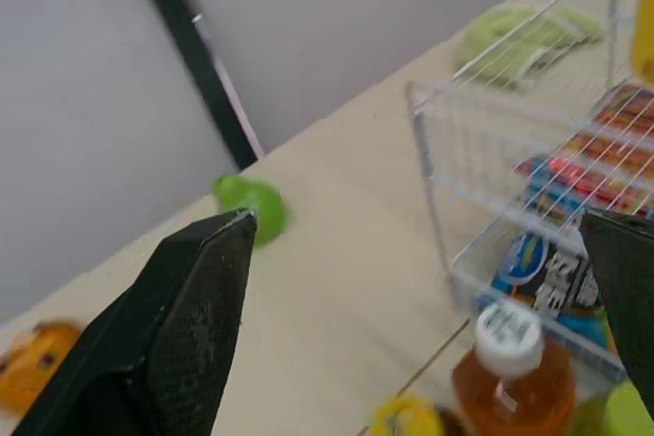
(1) If a portrait-mode effect kept the foreground crisp and blurred the background, which of the white screw cap at <509, 332> or the orange toy would end up sharper?
A) the orange toy
B) the white screw cap
Solution: B
(2) Which would survive longer if the image were gradually cropped from the right: the white screw cap at <509, 332> or the orange toy?
A) the orange toy
B) the white screw cap
Solution: A
(3) From the camera's view, to catch the orange toy before it topples sideways into the white screw cap at <509, 332>, put the support on its right or left side?
A) left
B) right
Solution: B
(4) Should a centred tool travel away from or towards the left side of the frame to grab the light green cloth at <533, 47>?
A) towards
B) away from
Solution: B
(5) To focus on the orange toy instead of the white screw cap at <509, 332>, should a photographer set the lens farther or nearer?
A) nearer
B) farther
Solution: B
(6) Which half, top or bottom, does the light green cloth at <533, 47> occupy after the frame is given a three-quarter turn clockwise?
A) bottom
B) top
Solution: B
